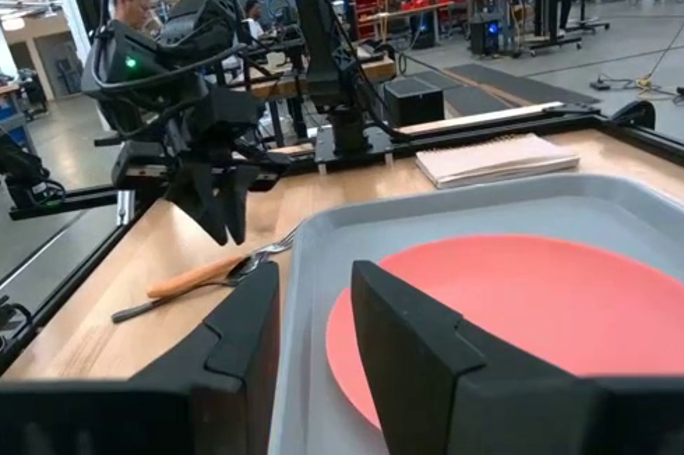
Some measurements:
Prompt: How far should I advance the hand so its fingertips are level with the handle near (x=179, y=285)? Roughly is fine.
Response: Looks like 32 centimeters.

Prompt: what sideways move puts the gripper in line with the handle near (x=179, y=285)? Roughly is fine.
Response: 12 centimeters left, approximately.

